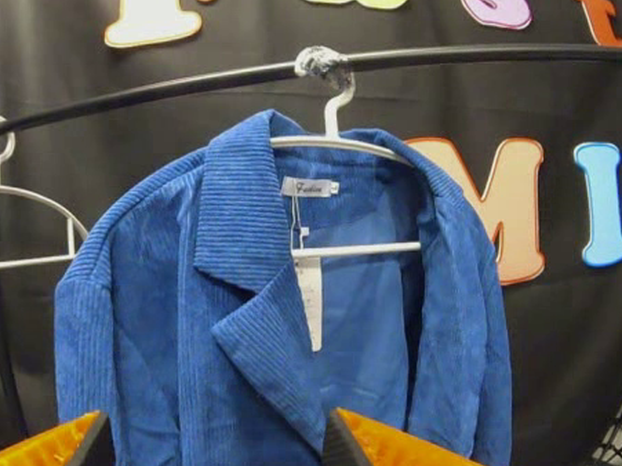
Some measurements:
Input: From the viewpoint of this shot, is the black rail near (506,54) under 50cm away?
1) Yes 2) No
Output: 1)
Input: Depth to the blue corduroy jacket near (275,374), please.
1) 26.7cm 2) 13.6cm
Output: 1)
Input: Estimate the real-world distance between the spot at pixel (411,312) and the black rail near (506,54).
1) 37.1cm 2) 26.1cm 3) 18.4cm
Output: 2)
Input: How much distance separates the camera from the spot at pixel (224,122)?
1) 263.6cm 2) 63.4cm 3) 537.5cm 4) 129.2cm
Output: 2)
